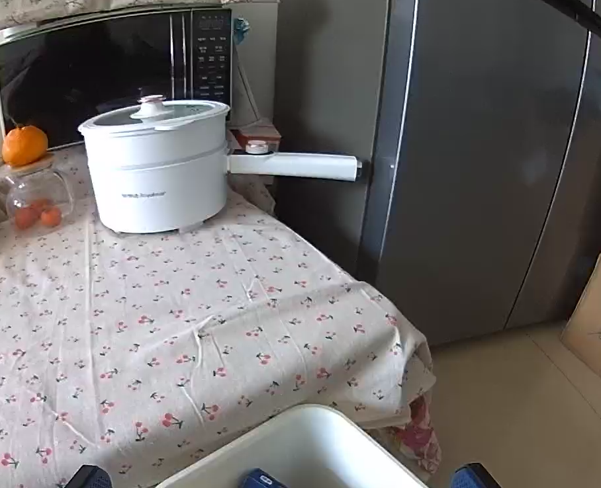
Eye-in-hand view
<question>Kindly provide the distance between the white bin seen at (413, 485) and the fridge seen at (499, 118). Tell me briefly.</question>
<answer>Best guess: 22.4 inches.</answer>
<question>How far back from the lens is the cooking pot seen at (158, 178)? Tell me briefly.</question>
<answer>Its depth is about 21.4 inches.</answer>
<question>How far does the white bin seen at (413, 485) lie from the point of view of this shot? Tell me briefly.</question>
<answer>It's 12.2 inches away.</answer>
<question>Kindly provide the distance between the surface at (353, 295) and the cooking pot seen at (158, 178). Tell me briefly.</question>
<answer>Straight line: 12.2 inches.</answer>
<question>Give me the range from the camera to the fridge seen at (499, 118). Tell me briefly.</question>
<answer>The depth is 23.7 inches.</answer>
